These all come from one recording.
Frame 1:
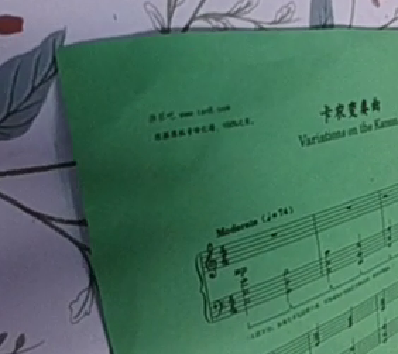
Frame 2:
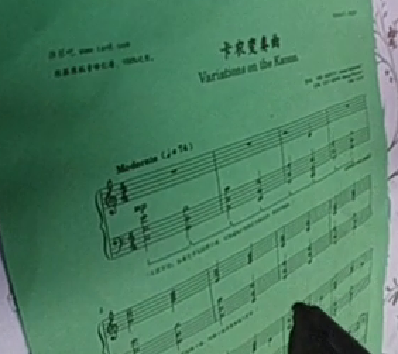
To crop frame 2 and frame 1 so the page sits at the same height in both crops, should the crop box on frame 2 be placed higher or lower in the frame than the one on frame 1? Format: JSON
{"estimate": "higher"}

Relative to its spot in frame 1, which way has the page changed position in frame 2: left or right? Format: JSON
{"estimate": "left"}

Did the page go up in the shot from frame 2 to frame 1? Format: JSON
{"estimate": "no"}

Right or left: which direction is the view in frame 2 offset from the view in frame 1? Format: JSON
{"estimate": "right"}

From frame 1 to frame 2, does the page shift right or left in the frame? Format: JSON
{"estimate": "left"}

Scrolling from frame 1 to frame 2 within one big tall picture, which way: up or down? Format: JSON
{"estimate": "down"}

